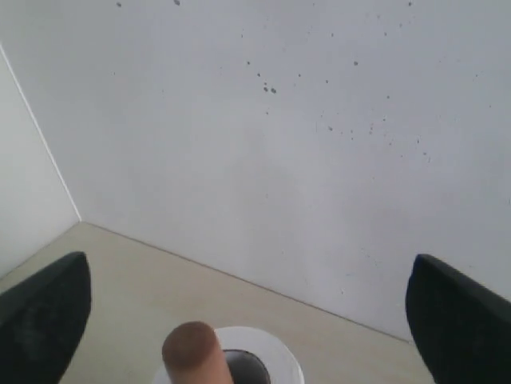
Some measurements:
Question: how far the paper towel roll from gripper fingers
(Unit: cm)
Answer: 11.9

